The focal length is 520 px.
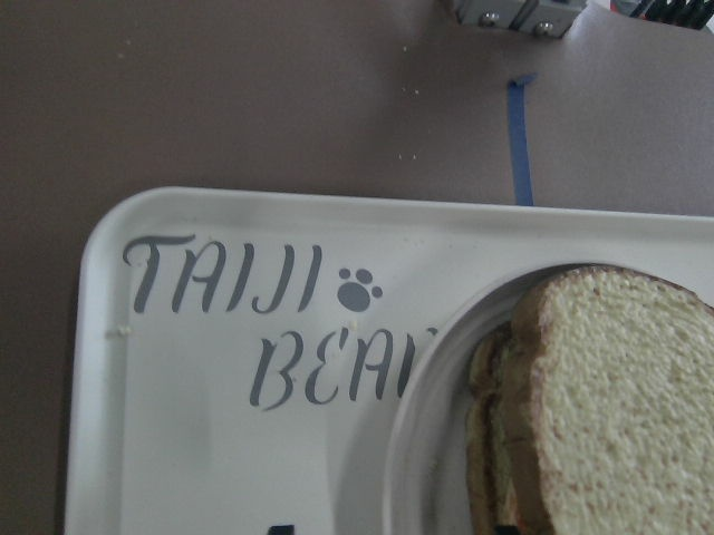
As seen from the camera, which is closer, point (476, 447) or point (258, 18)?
point (476, 447)

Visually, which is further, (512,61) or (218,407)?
(512,61)

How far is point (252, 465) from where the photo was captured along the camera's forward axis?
19.8 centimetres

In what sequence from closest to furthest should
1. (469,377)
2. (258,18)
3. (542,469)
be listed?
(542,469)
(469,377)
(258,18)

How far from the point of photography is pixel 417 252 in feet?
0.781

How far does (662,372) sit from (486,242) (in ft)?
0.301

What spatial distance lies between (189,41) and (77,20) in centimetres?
4.7

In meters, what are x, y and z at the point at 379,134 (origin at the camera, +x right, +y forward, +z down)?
(0.011, 0.251, -0.066)

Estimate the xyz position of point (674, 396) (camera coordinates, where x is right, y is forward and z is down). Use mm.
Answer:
(118, 193, 47)

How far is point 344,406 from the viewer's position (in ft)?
0.696

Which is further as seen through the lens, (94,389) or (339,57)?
(339,57)

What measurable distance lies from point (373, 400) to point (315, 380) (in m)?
0.026

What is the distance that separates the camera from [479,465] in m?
0.202

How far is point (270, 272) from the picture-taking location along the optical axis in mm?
218

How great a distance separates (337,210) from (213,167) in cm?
5.7

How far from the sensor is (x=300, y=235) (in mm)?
226

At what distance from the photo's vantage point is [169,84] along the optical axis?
23.0 cm

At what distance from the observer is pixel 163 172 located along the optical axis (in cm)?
22.0

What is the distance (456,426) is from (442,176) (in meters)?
0.117

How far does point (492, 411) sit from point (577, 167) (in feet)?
0.480

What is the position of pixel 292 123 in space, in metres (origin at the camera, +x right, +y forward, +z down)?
(-0.030, 0.241, -0.068)

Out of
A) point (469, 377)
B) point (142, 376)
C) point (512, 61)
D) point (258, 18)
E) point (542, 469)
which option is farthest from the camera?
point (512, 61)

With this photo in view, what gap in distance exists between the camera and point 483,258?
0.807ft
